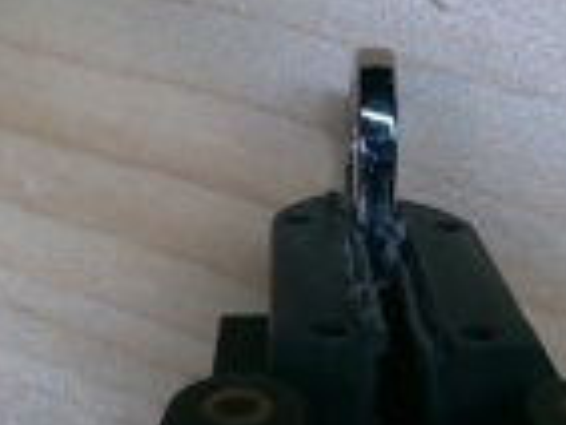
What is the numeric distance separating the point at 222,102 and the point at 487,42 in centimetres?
3.5

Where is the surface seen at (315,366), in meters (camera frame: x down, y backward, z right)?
(0.013, -0.075, 0.003)

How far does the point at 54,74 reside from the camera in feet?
0.355

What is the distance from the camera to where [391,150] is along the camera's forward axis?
88 millimetres

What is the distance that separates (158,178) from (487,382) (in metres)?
0.051

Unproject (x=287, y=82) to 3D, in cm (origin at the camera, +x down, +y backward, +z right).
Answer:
(-1.6, -11.1, 0.1)

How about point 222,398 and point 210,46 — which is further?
point 210,46

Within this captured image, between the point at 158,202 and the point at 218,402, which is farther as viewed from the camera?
the point at 158,202

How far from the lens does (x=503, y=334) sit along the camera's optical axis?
7.5 cm

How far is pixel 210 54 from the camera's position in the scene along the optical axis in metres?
0.110

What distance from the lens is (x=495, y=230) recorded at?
112mm

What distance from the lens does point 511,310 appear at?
3.09 inches

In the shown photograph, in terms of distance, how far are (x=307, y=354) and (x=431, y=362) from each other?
1.1 centimetres

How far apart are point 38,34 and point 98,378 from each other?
1.70 inches

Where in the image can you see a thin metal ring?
[375, 122]

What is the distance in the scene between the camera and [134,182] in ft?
0.357

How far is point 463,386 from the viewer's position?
0.075m

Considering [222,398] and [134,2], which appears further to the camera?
[134,2]
